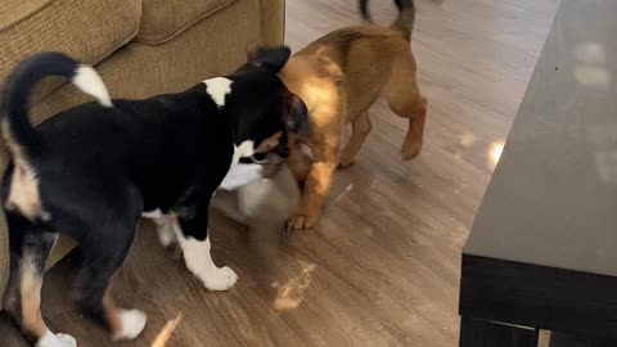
- The white plush toy at pixel (259,193) vs the surface at (1,37), which is nearer the lens?
= surface at (1,37)
- What depth does the camera see the surface at (593,88) at, in m? Just the number.
= 1.53
- What's the spatial distance between the white plush toy at pixel (259,193) and the surface at (32,248), in m? Just the number.
= 0.45
- distance from camera to the surface at (580,226), in m? Just the number.
= 1.34
- What distance separates the surface at (32,248) from the camera, in m? Just the number.
= 1.71
